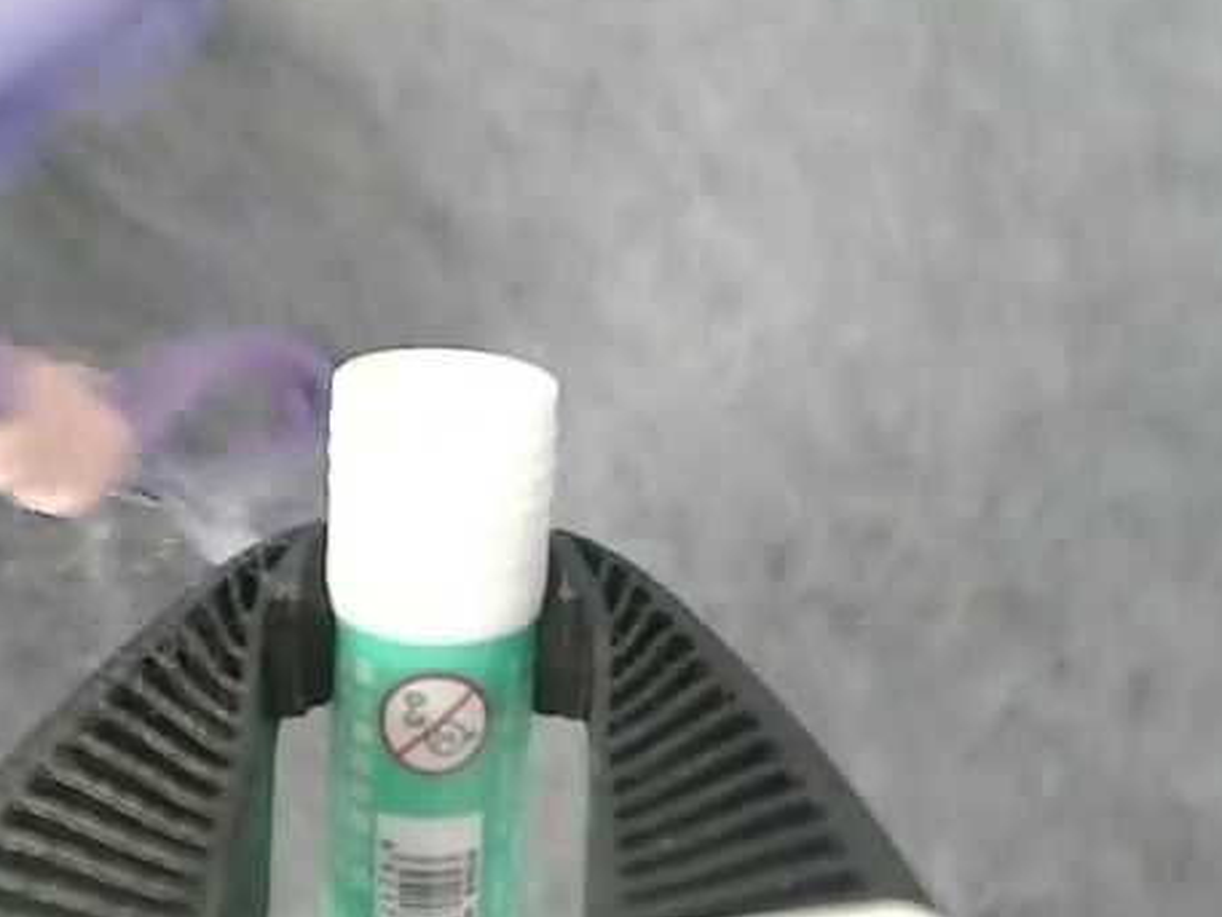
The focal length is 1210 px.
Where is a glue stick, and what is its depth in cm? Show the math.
Location: (443, 505)
Edge pixels: (335, 678), (530, 683)
Size in pixels = √((530 − 335)² + (683 − 678)²) = 195 px
Actual size ≈ 1.9 cm
Distance from the camera = focal length × actual size / size in pixels = 1210 × 1.9 / 195 = 11.8 cm
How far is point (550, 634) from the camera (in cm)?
12.3
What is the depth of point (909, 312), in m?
0.265
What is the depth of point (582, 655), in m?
0.120
